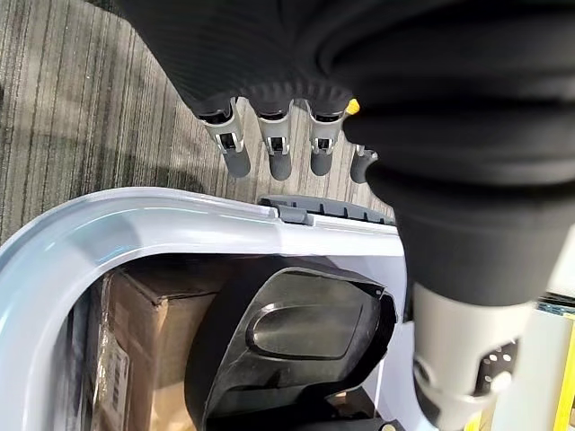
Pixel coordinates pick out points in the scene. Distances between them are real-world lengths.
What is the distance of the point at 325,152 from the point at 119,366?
23.0 centimetres

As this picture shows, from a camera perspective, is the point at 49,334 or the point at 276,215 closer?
the point at 49,334

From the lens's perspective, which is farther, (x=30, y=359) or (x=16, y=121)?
(x=16, y=121)

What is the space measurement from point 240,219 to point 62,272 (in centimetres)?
7.6

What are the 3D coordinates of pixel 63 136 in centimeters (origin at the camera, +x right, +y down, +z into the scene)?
(-33.9, -14.2, 41.5)

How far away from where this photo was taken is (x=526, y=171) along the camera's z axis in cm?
4.4

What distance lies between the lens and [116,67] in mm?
448

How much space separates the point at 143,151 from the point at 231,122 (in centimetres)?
43.2

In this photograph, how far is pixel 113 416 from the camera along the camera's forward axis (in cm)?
22.6

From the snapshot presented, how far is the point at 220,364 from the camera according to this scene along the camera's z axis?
175mm

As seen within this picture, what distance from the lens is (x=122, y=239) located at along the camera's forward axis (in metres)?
0.110

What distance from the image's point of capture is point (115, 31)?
0.444m

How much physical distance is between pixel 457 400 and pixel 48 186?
535mm

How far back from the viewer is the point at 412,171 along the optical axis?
57 millimetres

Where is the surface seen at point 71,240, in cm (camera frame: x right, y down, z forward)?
(-7.9, 0.3, 10.1)

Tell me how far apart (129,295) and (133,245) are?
135 mm

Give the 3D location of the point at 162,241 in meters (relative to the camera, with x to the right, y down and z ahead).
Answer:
(-0.056, 0.004, 0.120)

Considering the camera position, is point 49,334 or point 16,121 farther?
point 16,121

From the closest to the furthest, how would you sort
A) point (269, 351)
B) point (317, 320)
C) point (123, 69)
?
point (269, 351) < point (317, 320) < point (123, 69)

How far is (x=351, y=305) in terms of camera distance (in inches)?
11.92

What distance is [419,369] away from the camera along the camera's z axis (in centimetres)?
7.4

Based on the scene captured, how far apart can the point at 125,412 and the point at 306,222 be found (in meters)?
0.200

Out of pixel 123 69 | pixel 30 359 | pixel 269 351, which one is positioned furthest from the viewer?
pixel 123 69
